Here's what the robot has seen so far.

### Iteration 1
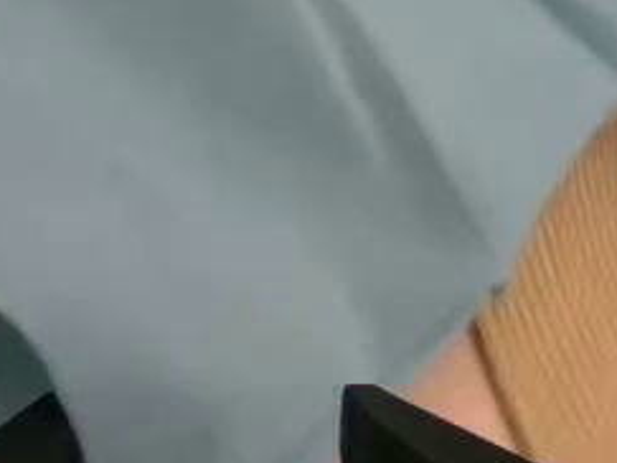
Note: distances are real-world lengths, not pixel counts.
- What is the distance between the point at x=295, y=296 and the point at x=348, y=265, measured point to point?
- 17 mm
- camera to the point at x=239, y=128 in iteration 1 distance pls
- 162 mm

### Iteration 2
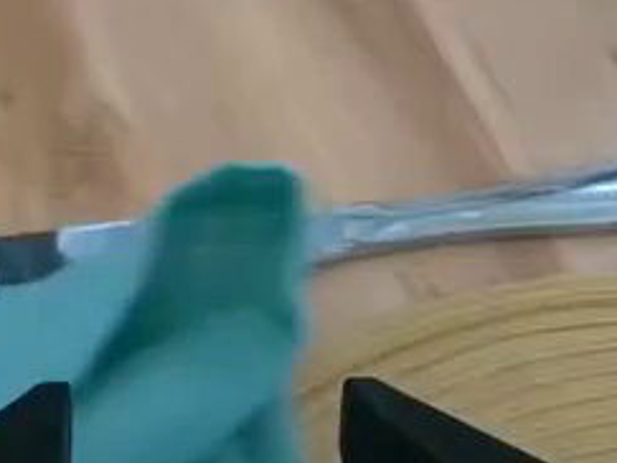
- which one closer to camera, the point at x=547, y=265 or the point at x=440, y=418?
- The point at x=440, y=418
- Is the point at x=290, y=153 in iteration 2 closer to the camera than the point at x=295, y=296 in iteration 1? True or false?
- False
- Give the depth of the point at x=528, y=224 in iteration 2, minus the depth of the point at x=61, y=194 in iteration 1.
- 71 mm

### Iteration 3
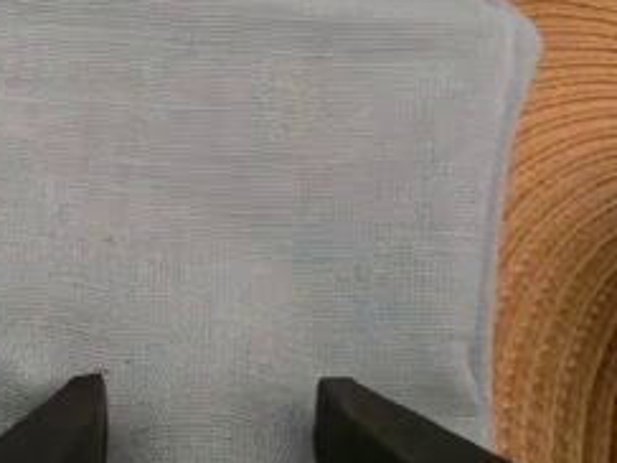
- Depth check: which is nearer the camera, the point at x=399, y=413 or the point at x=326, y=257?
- The point at x=399, y=413
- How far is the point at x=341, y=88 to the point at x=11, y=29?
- 58 mm
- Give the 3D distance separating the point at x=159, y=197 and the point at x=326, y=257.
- 28 mm
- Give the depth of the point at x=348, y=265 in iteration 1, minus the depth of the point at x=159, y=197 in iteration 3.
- 36 mm
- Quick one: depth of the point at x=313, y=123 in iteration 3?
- 146 mm

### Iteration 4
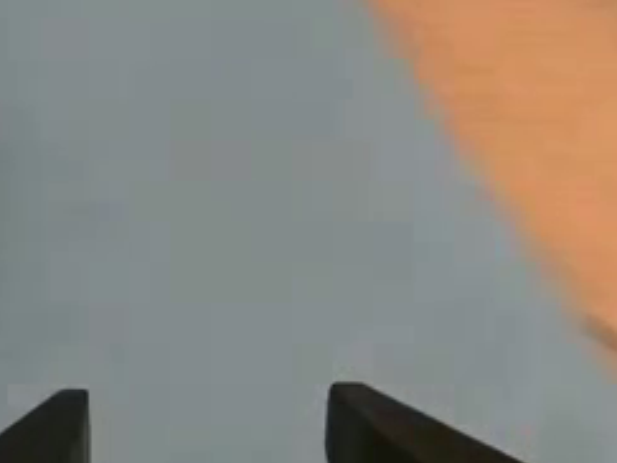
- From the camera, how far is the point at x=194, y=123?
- 152 mm
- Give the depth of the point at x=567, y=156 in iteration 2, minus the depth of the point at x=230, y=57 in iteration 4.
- 61 mm
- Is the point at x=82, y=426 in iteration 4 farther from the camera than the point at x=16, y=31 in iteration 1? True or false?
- False
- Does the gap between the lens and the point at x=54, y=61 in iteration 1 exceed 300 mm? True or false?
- False
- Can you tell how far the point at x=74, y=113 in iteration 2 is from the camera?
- 195 mm
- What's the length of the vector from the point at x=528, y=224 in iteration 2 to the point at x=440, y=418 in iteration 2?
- 111 mm
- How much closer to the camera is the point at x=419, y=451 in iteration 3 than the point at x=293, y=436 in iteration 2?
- 71 mm
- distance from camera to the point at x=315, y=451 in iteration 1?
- 141 mm
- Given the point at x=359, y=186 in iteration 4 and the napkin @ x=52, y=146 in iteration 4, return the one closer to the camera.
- The napkin @ x=52, y=146 in iteration 4
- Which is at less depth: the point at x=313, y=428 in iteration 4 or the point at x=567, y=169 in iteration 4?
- The point at x=313, y=428 in iteration 4
